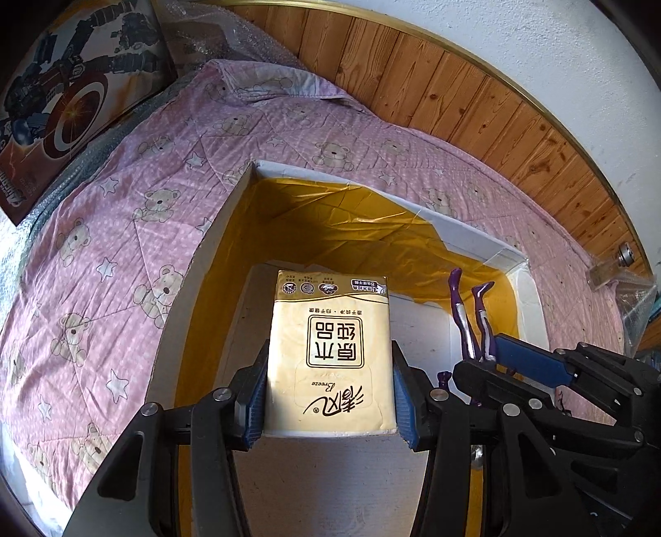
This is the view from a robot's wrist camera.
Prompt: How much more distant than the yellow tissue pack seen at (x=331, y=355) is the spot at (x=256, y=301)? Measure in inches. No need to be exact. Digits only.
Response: 5

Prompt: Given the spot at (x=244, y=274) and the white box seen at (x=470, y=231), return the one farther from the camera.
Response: spot at (x=244, y=274)

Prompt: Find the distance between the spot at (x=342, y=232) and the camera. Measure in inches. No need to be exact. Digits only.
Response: 7

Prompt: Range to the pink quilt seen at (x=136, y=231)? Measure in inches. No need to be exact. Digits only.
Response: 9

